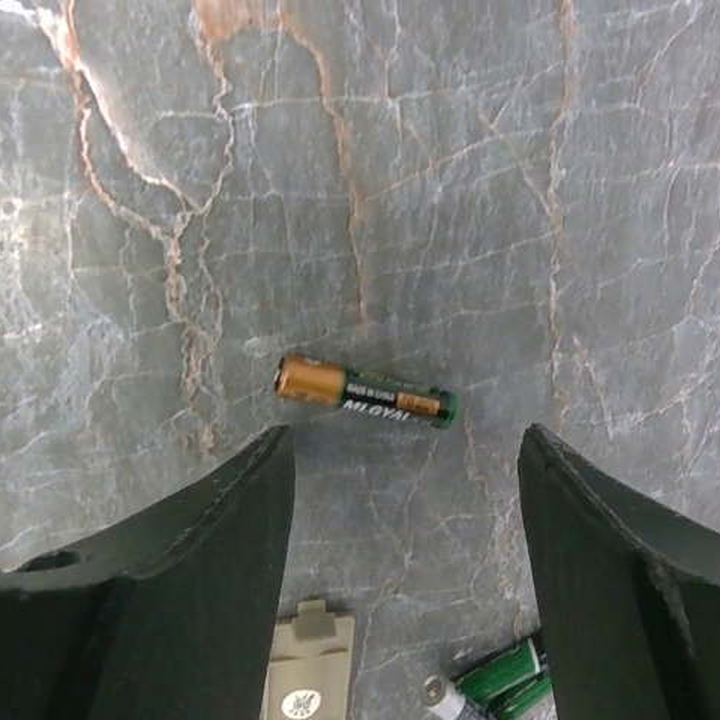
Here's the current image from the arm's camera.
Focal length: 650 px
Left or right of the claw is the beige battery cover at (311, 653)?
Left.
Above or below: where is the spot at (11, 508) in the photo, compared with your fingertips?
Below.
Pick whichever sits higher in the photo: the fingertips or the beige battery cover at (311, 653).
The fingertips.
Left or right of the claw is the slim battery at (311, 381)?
Left.
